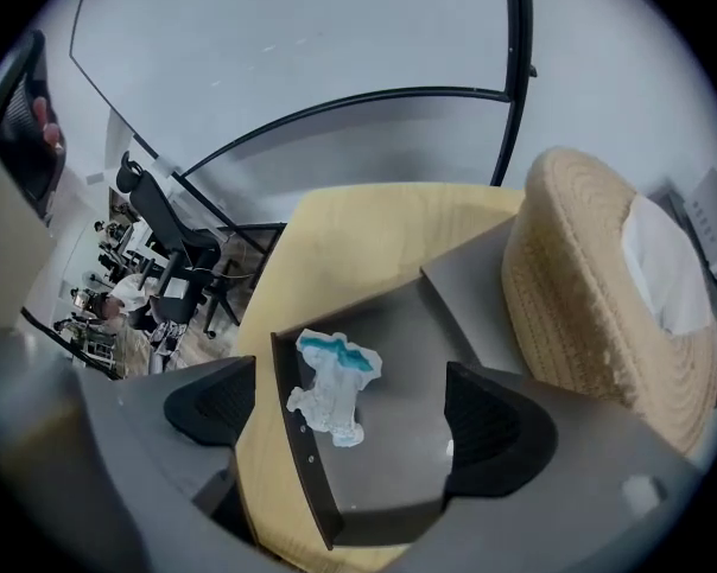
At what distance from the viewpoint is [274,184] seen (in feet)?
3.032

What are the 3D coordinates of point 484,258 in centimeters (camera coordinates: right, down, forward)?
(11.4, -2.5, 14.2)

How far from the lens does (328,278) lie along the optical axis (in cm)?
23.9

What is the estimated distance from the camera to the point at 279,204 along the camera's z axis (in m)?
1.084

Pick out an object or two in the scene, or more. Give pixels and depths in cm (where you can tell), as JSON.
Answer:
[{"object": "yellow table", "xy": [328, 236], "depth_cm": 26.9}, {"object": "woven basket", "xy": [601, 300]}, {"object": "white sheet", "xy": [665, 266]}, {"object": "shallow grey box", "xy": [413, 338], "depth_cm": 17.5}]

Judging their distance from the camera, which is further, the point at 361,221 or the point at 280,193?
the point at 280,193

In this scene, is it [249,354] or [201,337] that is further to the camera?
[201,337]

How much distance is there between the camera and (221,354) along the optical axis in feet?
3.821

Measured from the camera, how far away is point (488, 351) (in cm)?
11.6

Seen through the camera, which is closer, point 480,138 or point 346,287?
point 346,287

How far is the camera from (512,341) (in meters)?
0.112

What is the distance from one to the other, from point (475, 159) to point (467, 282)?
731 millimetres

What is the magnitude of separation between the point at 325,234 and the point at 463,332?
0.229m

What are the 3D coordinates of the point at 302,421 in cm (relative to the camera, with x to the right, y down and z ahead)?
(-5.7, 14.1, 15.7)

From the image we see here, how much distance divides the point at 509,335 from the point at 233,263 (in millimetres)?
1752

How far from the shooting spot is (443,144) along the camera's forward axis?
1.738 ft

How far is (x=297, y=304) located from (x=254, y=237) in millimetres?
1498

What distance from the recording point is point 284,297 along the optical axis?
244mm
